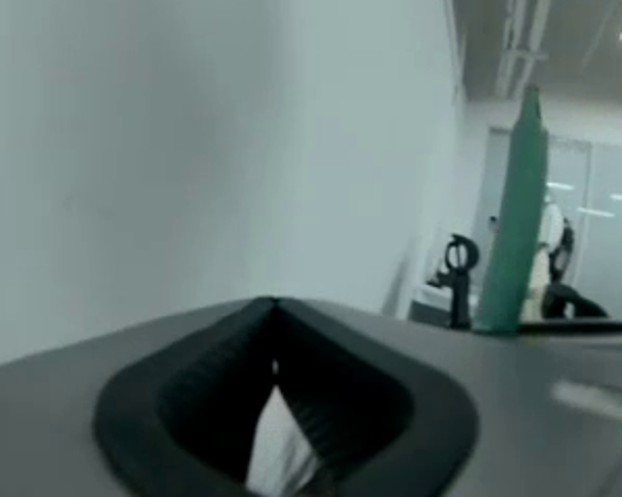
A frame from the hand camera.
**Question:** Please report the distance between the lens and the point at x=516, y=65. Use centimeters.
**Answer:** 207.9 centimeters or so.

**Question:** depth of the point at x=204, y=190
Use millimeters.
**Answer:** It's 254 millimeters away.

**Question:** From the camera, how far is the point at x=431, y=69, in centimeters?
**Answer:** It's roughly 97.1 centimeters from the lens.

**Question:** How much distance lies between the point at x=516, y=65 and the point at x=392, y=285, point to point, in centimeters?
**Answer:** Close to 224.7 centimeters.

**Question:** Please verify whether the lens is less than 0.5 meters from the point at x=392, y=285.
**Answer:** nope

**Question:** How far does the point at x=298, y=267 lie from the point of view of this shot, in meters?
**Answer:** Roughly 0.472 meters from the viewpoint.

